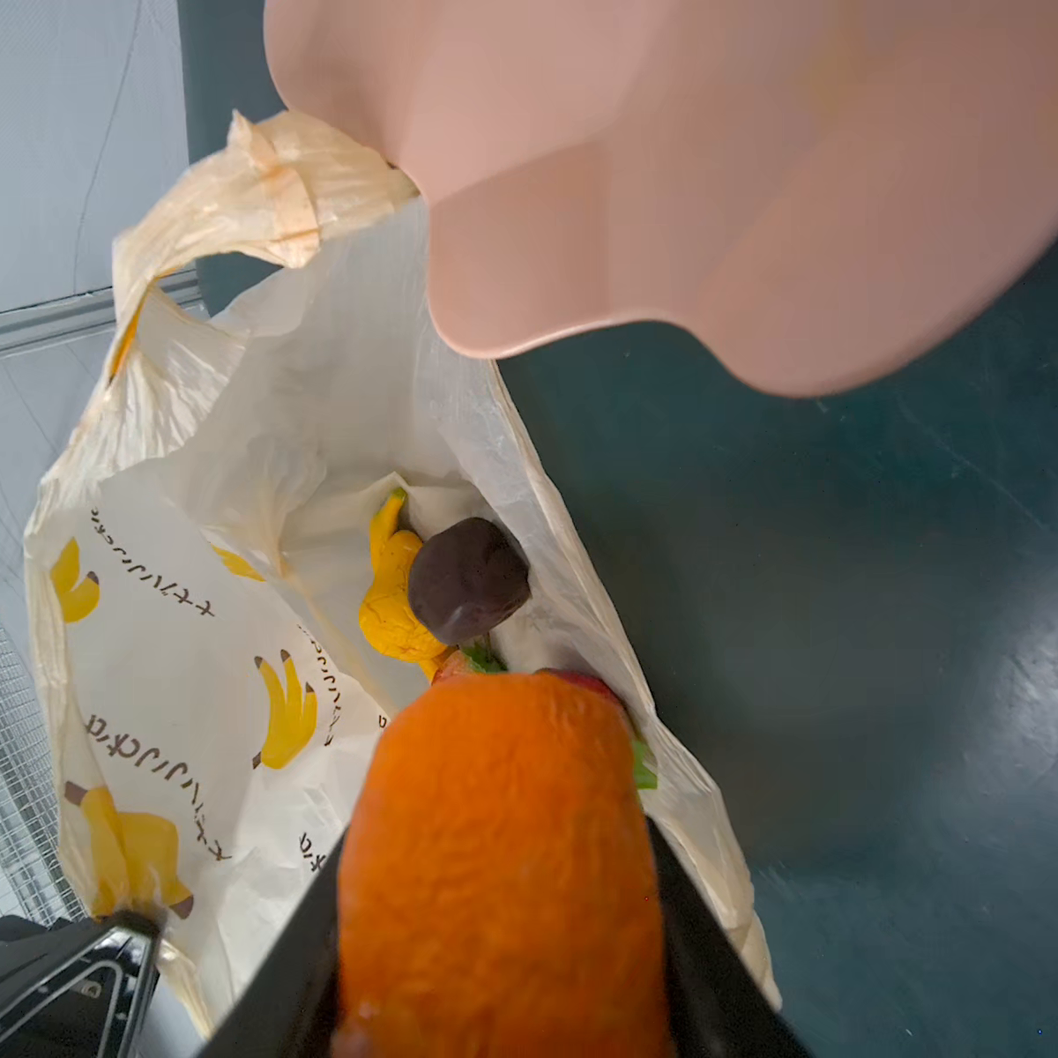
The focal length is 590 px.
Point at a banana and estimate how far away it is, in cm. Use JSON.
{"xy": [292, 707], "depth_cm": 32.7}
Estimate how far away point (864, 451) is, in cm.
14.7
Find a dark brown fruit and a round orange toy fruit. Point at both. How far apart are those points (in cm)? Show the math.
Dark brown fruit: pixel (468, 582), depth ≈ 29.3 cm
Round orange toy fruit: pixel (498, 890), depth ≈ 6.7 cm
Offset in the image plane ≈ 1.5 cm
Depth offset = 29.3 - 6.7 = 22.6 cm
Total distance = √(offset in the image plane² + depth offset²) = √(1.5² + 22.6²) = 22.6 cm
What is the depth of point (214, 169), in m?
0.152
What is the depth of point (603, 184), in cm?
13.2
